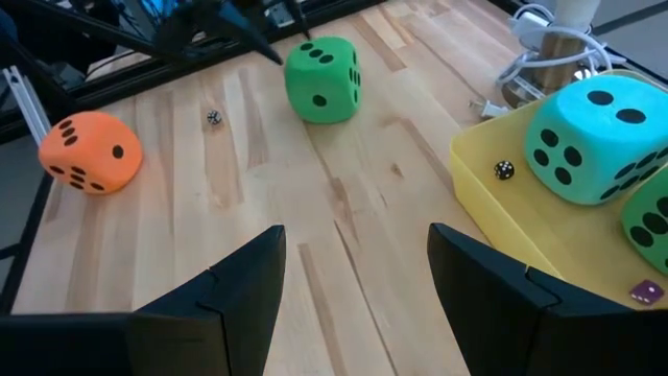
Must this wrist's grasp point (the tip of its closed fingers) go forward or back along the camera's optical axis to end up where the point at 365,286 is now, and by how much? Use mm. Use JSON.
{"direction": "forward", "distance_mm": 196}

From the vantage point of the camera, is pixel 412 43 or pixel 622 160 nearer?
pixel 622 160

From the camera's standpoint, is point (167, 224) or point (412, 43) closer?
point (167, 224)

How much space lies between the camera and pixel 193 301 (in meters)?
0.06

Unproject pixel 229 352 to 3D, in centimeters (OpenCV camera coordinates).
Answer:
(-1.9, 3.1, 6.3)

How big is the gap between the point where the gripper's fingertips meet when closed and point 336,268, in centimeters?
22.0

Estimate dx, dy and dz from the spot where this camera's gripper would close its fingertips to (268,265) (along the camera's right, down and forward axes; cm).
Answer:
(-2.6, 0.1, -2.5)

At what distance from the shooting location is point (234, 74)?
1.863ft

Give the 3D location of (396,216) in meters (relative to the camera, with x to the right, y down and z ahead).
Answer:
(0.064, 0.029, 0.342)

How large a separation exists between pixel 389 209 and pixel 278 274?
0.27m

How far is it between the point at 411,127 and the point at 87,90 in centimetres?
57.4

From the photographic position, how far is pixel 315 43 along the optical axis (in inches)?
16.41

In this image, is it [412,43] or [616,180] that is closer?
[616,180]

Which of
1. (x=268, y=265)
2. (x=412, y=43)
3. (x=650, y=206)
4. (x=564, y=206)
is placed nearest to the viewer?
(x=268, y=265)

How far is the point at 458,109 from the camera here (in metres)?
0.41

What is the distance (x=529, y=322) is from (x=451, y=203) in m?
0.29

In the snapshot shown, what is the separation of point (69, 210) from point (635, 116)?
0.62m

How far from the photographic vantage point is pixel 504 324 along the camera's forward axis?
2.70 inches

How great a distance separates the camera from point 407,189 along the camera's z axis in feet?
1.17

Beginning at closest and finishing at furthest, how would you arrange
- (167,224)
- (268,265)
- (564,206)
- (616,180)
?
(268,265), (616,180), (564,206), (167,224)

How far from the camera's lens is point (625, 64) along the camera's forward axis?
364 mm

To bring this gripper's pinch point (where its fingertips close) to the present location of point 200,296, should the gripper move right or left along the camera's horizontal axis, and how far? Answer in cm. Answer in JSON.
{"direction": "left", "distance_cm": 3.5}

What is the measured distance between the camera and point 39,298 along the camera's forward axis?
36.9 centimetres

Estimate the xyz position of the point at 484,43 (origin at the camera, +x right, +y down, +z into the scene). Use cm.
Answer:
(21.7, -20.5, 48.1)

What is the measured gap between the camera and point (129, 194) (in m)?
0.44

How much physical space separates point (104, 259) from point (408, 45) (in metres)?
0.50

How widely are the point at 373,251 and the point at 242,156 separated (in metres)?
0.22
